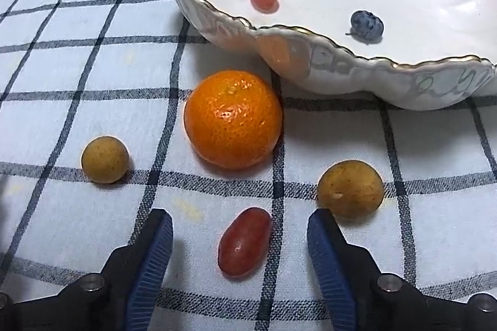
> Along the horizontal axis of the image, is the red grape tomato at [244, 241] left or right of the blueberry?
left
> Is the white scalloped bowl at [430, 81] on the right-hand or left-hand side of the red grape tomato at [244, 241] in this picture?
right
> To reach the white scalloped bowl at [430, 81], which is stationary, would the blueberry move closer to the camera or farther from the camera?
closer
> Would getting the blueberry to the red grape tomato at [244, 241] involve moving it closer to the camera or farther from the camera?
closer
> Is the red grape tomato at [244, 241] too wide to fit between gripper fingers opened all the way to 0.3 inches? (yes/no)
yes
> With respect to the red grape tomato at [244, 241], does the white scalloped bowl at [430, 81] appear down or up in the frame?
up
